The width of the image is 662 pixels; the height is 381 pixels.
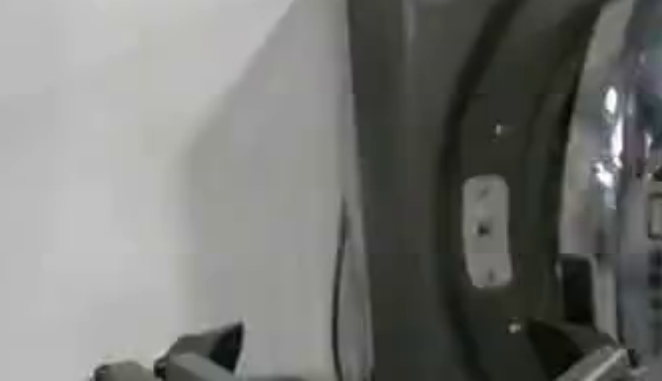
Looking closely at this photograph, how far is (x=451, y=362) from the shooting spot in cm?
49.0

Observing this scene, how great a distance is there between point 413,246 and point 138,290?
2.156ft

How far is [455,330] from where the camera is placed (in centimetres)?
48.8

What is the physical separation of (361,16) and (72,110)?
0.711 m

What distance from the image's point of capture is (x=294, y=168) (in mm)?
1010

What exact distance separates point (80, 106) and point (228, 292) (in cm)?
37.5

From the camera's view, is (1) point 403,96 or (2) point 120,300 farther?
(2) point 120,300

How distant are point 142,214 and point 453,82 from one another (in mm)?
684

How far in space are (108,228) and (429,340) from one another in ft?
2.267

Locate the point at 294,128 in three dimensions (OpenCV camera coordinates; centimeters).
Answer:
(-5.5, -9.5, 101.3)

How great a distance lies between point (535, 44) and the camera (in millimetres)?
474

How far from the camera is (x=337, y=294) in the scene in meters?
0.992

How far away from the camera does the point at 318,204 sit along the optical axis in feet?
3.293

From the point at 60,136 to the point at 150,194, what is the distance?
6.86 inches

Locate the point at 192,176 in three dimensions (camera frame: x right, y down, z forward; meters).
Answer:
(-0.212, -0.022, 1.027)

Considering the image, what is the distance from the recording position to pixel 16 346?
1052 mm

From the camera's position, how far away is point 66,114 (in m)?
1.057

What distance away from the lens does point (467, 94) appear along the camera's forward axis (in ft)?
1.565

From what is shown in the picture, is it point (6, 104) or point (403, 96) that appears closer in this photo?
point (403, 96)

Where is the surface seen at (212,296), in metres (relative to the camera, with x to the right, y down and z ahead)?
(-0.179, 0.161, 1.014)

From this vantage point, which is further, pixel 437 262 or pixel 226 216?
pixel 226 216
